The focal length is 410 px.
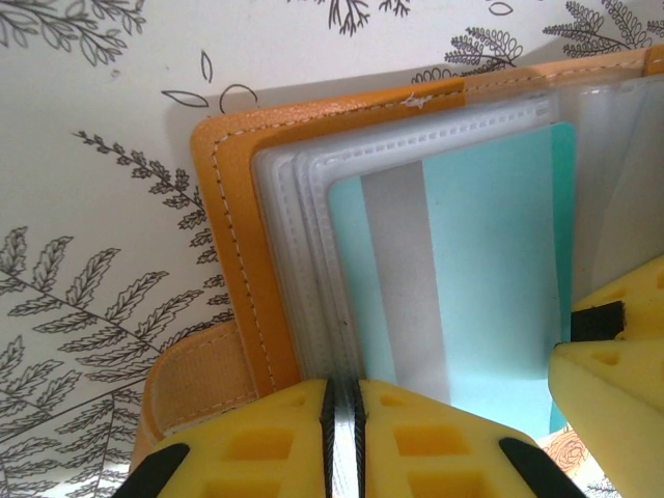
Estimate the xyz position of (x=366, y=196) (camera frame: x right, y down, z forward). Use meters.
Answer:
(0.006, -0.010, 0.078)

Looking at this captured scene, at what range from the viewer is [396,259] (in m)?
0.084

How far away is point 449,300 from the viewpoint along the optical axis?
9.0 centimetres

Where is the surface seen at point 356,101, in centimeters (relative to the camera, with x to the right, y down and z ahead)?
(0.4, -3.0, 8.1)

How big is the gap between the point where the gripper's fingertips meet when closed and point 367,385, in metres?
0.012

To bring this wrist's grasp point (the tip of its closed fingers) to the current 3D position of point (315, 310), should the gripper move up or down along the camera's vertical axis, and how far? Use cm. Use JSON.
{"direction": "up", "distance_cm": 2.2}

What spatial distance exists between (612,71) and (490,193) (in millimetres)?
51

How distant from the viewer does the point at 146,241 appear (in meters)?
0.078

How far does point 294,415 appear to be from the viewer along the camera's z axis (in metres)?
0.072

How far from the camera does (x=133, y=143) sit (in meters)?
0.073

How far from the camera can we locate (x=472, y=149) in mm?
81

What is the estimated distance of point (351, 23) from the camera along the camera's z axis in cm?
7.9

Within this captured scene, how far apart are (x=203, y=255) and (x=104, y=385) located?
35 mm

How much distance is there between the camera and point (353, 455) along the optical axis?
9.9 centimetres

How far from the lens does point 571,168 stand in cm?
8.8

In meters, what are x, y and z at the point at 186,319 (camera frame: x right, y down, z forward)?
(-0.032, 0.015, 0.085)

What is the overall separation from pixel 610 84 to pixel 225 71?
0.300ft

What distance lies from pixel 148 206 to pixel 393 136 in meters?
0.049

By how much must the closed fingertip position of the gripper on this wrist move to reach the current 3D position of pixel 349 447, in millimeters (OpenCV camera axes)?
(2, 14, 5)

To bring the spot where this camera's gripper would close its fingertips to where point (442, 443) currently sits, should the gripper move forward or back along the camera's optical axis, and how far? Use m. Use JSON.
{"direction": "back", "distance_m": 0.025}
